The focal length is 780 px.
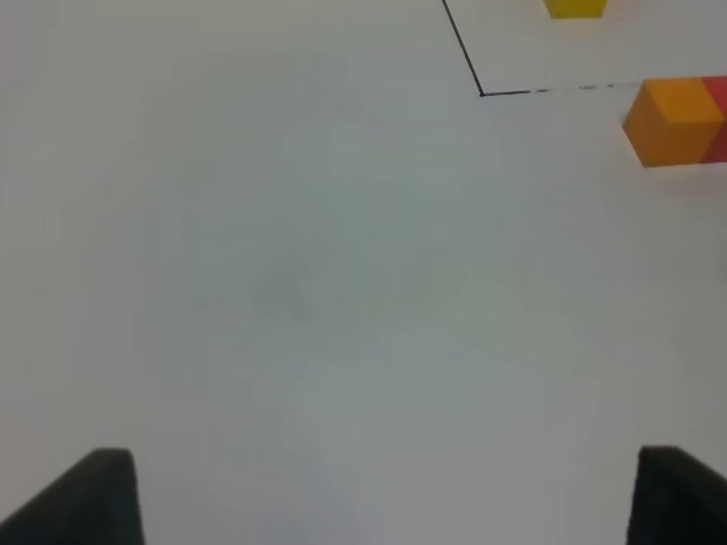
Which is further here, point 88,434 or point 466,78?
point 466,78

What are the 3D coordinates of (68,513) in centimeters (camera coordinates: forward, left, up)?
(10.3, 3.8, -3.1)

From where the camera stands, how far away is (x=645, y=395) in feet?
1.321

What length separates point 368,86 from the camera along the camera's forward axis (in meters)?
0.537

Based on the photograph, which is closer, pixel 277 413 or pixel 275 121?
pixel 277 413

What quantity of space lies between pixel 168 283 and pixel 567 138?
0.902ft

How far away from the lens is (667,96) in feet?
1.620

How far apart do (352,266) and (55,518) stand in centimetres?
34.2

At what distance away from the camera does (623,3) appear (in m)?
0.623

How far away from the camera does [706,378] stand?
41.2 centimetres

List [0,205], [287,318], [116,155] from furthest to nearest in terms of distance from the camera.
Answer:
[116,155] → [0,205] → [287,318]

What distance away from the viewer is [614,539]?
0.354 meters

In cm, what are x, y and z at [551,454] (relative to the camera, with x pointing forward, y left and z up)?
(37.8, -9.0, -8.8)

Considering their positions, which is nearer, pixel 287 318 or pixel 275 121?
pixel 287 318

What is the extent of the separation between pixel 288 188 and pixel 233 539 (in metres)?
0.212

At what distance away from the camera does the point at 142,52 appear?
1.770ft

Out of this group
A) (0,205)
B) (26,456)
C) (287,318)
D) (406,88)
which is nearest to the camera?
(26,456)

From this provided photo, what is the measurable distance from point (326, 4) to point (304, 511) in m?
0.388

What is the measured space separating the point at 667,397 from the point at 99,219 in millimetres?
321

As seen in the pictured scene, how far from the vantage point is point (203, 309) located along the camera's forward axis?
0.415 m

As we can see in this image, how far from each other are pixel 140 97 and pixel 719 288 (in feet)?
1.220

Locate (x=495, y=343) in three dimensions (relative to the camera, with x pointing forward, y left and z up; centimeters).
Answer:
(41.5, -7.0, -3.7)

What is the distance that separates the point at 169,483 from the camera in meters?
0.355
